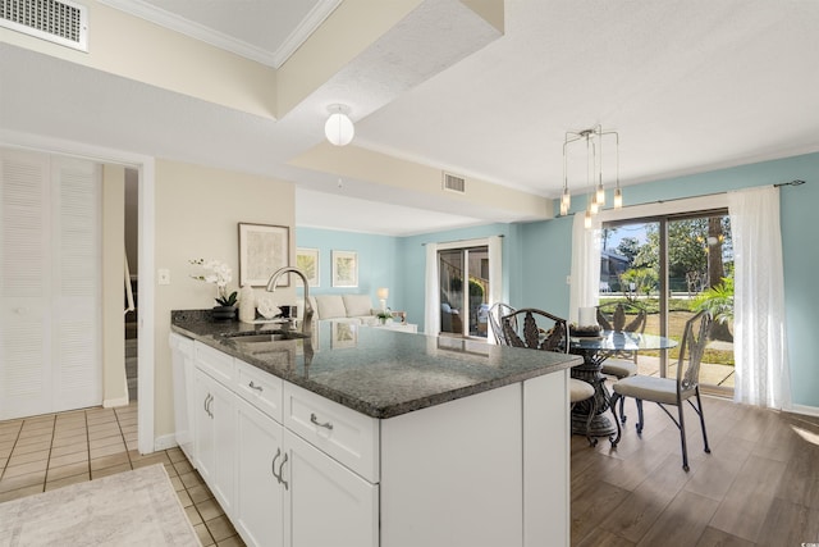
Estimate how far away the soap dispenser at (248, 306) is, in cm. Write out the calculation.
Edges: (247, 285), (246, 322)
True size ≈ 28.3 cm
Apparent size = √((247 - 246)² + (322 - 285)²) = 37 px
Focal length ≈ 380 px
Distance from the camera = focal length × true size / apparent size = 380 × 28.3 / 37 = 290.6 cm
